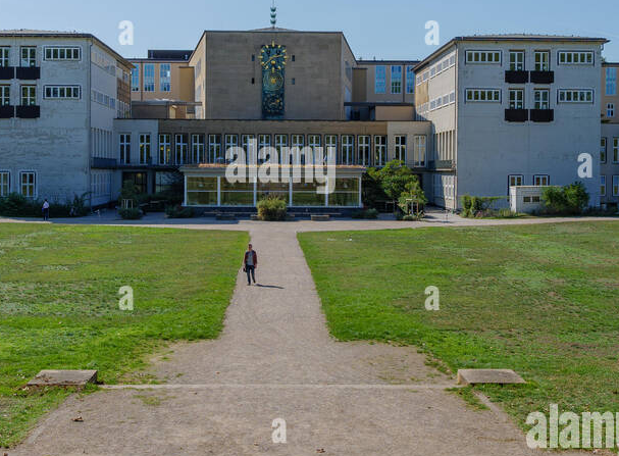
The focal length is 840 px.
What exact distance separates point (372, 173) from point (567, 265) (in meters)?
38.1

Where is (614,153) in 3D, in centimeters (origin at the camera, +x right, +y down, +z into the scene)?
(2861, -702, 7951)

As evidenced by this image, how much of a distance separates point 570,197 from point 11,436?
193ft

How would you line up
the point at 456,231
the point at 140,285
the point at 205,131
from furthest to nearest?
the point at 205,131
the point at 456,231
the point at 140,285

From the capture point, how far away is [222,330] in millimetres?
20217

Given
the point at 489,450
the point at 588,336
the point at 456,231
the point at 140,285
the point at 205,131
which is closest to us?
the point at 489,450

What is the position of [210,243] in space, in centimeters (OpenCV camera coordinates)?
(-511, 78, 4290)

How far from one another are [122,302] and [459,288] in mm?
10715

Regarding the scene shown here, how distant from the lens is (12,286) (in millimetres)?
26312

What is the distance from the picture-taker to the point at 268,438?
11.8 metres

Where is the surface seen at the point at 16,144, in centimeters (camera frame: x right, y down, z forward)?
(-2383, -681, 6710)

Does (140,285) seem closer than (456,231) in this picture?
Yes

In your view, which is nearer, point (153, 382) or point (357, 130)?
point (153, 382)

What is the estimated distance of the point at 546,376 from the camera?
51.5 ft

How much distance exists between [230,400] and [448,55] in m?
60.5

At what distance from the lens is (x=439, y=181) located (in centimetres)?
7477

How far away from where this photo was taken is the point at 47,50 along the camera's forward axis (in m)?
67.0

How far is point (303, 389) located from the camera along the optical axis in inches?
580

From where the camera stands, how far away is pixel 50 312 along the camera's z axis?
21968mm

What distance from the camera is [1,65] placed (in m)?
67.1

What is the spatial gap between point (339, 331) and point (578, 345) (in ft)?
17.7

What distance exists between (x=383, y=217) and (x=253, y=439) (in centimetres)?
5368

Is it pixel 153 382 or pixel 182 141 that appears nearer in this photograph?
pixel 153 382
